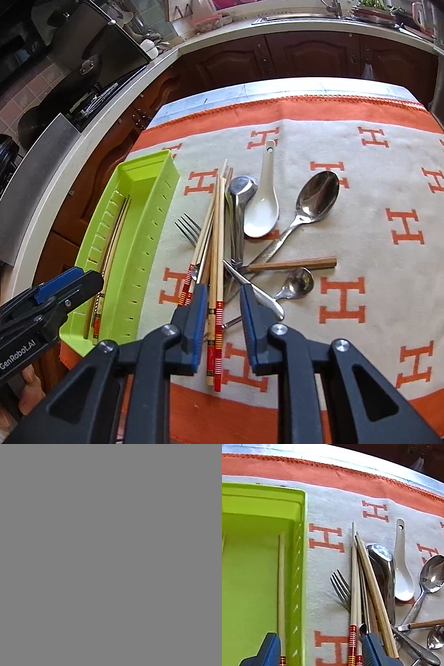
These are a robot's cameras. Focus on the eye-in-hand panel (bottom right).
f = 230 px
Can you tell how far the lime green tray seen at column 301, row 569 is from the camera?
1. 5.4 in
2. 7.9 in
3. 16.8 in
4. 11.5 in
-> 2. 7.9 in
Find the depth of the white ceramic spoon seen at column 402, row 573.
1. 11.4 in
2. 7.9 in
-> 1. 11.4 in
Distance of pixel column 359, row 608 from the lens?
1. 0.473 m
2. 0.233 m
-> 2. 0.233 m
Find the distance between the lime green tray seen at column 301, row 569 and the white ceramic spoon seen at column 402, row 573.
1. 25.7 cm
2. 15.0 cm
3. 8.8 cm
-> 2. 15.0 cm
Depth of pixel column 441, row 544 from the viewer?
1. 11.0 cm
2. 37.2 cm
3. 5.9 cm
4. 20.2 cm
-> 2. 37.2 cm
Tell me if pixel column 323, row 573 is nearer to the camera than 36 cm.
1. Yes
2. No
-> 1. Yes
